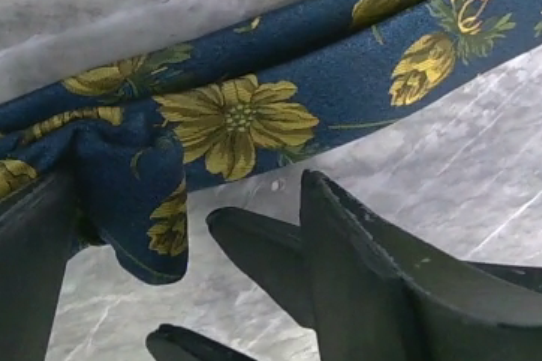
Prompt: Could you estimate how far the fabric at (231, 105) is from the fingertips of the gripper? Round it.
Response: 1 inch

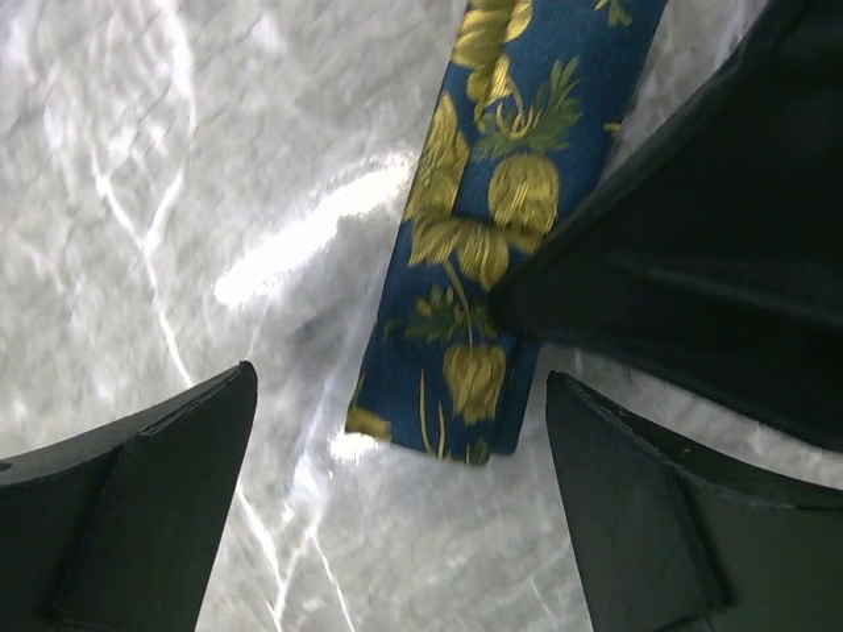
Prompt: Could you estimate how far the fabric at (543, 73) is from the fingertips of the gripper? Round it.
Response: 4 inches

